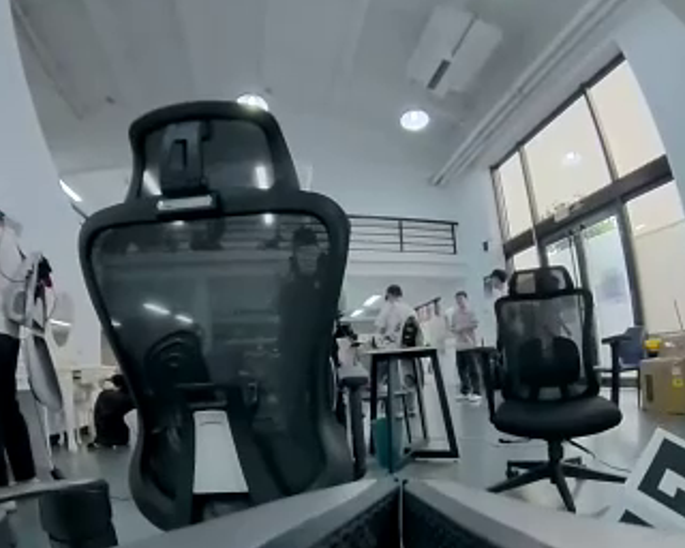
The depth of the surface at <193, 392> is 53 cm.
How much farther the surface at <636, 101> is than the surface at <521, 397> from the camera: 182 cm.
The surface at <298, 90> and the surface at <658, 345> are 679 cm apart.
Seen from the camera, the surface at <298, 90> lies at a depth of 584 cm.
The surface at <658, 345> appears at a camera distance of 237 cm.
